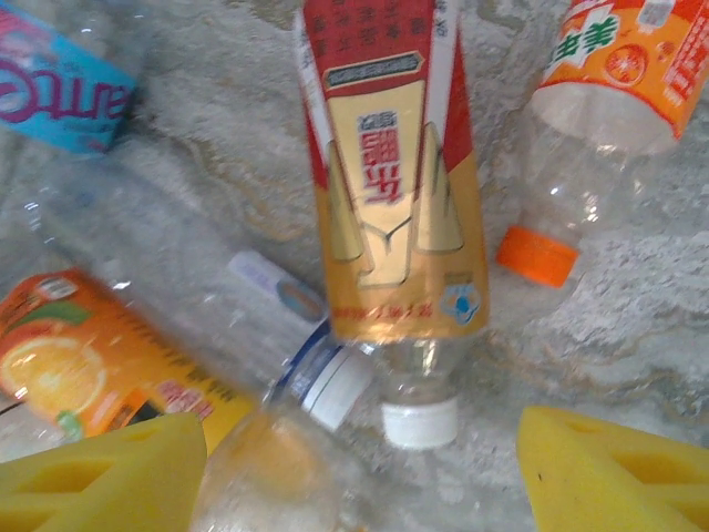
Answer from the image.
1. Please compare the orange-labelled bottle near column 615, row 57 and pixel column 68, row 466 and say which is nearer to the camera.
pixel column 68, row 466
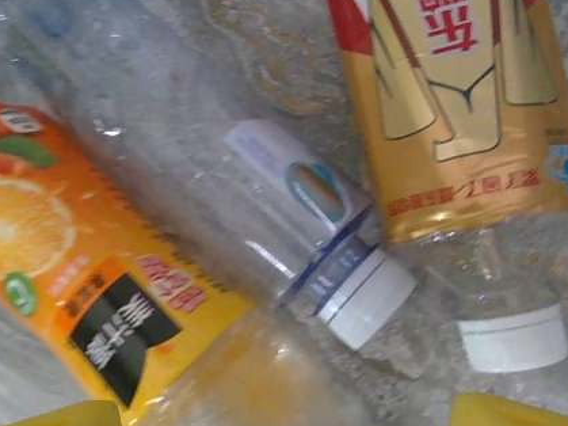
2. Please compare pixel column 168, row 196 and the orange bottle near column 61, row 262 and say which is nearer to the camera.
the orange bottle near column 61, row 262
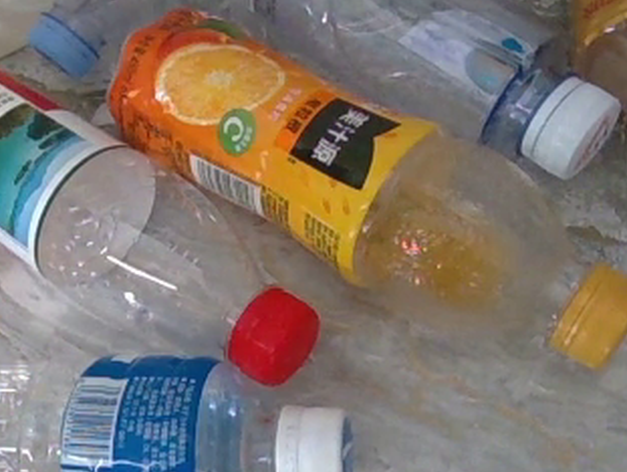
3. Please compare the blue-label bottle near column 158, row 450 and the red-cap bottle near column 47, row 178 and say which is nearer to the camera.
the blue-label bottle
